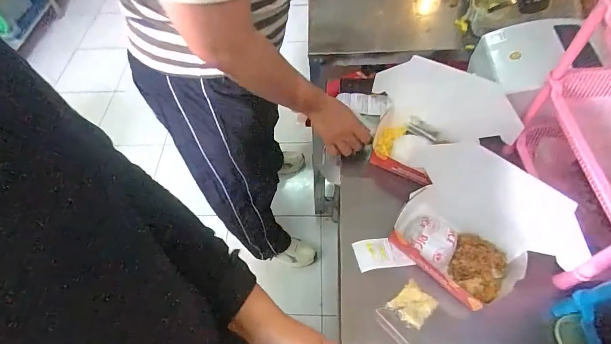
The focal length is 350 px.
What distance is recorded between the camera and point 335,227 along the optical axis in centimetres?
143.8

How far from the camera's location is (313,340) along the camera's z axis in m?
0.376

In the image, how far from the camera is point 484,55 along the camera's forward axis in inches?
30.68

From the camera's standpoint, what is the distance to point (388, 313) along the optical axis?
22.79 inches

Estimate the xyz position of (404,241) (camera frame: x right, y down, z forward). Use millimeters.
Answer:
(172, 121, 614)

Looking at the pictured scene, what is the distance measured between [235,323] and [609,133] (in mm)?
622

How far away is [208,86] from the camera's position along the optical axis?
0.696 metres

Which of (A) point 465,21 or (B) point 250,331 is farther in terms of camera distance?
(A) point 465,21

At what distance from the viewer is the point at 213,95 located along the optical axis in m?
0.718

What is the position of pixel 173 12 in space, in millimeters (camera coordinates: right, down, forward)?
(-192, -230, 488)

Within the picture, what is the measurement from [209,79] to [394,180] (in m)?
0.423

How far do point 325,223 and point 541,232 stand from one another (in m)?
0.967

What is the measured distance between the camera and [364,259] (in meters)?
0.626

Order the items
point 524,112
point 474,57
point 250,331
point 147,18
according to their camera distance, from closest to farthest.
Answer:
point 250,331, point 147,18, point 524,112, point 474,57

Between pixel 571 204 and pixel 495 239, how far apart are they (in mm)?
135

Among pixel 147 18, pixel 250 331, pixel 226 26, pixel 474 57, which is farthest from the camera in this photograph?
pixel 474 57

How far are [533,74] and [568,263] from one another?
46.9 cm

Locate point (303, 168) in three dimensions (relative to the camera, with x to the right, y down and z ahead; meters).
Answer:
(-0.009, -0.016, 1.524)

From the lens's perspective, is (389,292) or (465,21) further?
(465,21)

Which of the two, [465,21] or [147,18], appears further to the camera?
[465,21]

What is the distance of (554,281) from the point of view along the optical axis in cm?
59.1

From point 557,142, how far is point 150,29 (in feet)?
2.503

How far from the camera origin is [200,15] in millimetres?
467
